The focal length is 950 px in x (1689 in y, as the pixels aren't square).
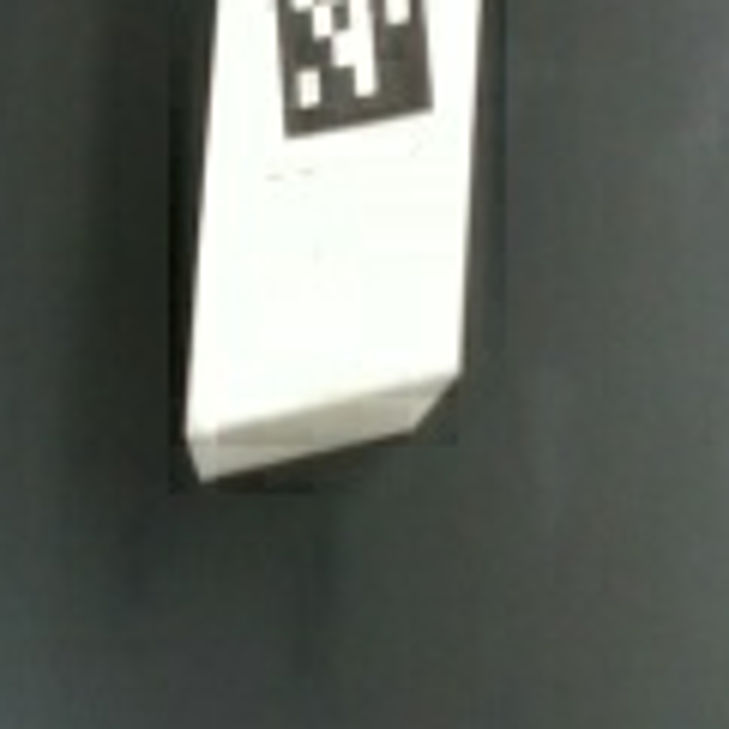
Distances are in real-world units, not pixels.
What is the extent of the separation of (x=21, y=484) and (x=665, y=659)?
10.4 cm

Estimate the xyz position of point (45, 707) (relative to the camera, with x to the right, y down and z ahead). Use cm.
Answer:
(-5.0, 3.0, 14.5)

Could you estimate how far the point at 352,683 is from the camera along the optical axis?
15.1cm

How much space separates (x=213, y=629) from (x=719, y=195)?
0.306 ft

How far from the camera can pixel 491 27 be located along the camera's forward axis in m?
0.164

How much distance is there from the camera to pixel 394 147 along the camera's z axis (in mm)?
125

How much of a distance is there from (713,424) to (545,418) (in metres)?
0.028

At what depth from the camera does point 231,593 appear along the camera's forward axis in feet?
0.493

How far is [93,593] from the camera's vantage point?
0.148m

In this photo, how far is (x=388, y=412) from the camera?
0.456 feet

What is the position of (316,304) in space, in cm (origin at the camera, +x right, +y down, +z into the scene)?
(-0.6, -0.4, 12.2)

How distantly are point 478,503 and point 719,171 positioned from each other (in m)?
0.052

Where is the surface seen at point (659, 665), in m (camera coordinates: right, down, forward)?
(0.047, 0.027, 0.157)

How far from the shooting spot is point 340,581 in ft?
0.501

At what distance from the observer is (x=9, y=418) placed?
0.488ft

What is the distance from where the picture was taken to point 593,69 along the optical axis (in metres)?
0.165

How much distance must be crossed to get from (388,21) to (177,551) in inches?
2.31

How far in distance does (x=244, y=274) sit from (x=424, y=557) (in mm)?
48
